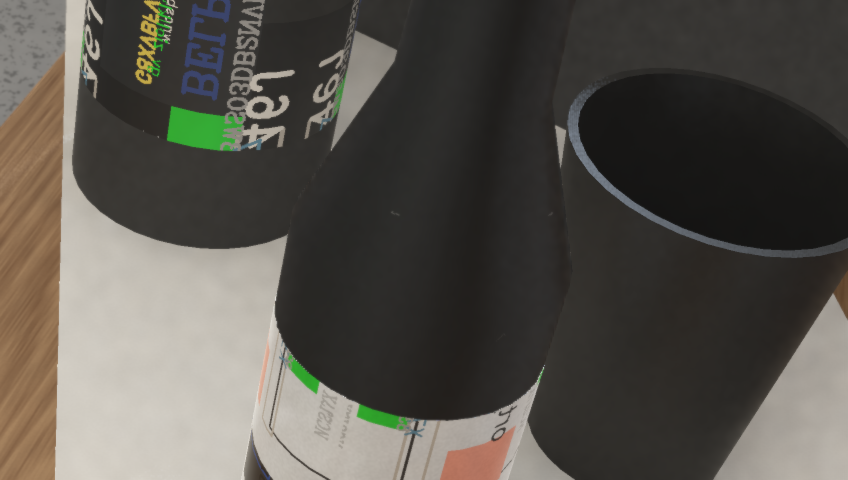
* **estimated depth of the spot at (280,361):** 35.5 centimetres.
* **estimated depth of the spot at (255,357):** 52.1 centimetres.
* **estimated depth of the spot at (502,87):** 31.2 centimetres.
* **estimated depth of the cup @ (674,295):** 44.6 centimetres.
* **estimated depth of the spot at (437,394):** 33.9 centimetres.
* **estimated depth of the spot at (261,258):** 56.1 centimetres.
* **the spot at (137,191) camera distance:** 54.9 centimetres.
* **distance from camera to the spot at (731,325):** 45.0 centimetres.
